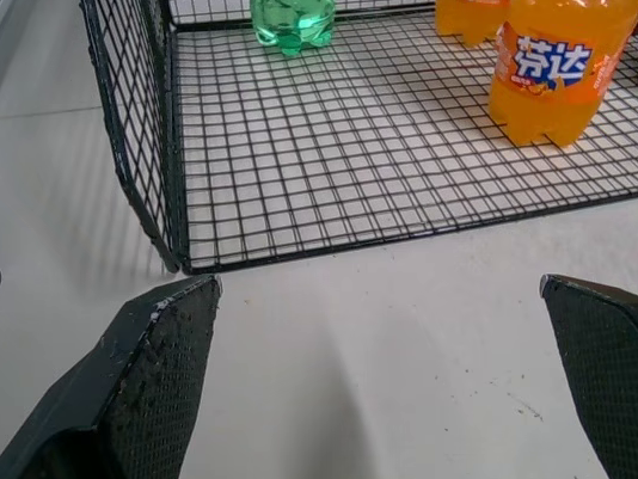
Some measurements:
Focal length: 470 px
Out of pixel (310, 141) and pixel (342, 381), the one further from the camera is pixel (310, 141).
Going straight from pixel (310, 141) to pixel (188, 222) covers 8.7 centimeters.
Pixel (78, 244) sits 21.4 centimeters from the camera.
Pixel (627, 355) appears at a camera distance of 7.0 centimeters.
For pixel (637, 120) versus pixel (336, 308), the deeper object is pixel (637, 120).
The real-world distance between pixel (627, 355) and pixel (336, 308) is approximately 12.4 centimeters.
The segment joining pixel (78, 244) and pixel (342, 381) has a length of 13.5 centimeters.
